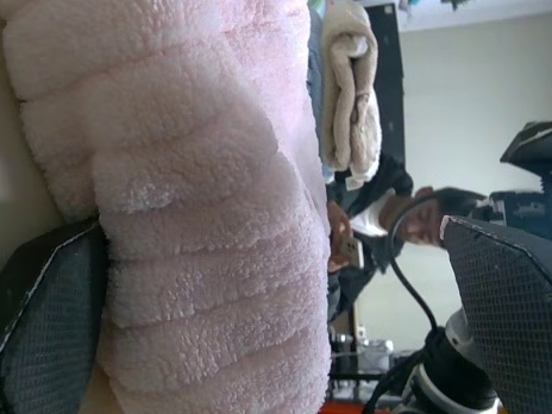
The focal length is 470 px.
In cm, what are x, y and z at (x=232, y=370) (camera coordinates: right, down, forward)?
(-0.9, 3.2, 9.2)

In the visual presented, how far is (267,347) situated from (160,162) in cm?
4.3

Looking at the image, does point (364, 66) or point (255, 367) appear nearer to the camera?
point (255, 367)

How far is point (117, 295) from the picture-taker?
0.09 metres

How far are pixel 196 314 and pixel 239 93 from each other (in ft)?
0.14

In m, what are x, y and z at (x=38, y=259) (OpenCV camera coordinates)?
(-0.035, 0.008, 0.067)

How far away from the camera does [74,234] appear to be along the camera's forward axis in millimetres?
75

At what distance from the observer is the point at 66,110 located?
79 mm

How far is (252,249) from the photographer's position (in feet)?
0.28

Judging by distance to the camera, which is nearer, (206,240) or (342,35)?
(206,240)

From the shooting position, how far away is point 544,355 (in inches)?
2.88

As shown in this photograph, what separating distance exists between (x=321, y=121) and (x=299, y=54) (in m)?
0.30

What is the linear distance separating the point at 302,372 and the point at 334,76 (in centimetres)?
35.8

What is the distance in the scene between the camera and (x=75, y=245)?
0.07 meters

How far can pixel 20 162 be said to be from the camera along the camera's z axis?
8.3cm

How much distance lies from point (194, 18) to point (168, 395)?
70 mm

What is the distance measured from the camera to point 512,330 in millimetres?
81

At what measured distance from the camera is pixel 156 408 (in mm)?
92

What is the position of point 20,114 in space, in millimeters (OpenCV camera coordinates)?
(-47, -17, 81)

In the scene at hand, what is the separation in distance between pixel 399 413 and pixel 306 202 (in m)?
0.35
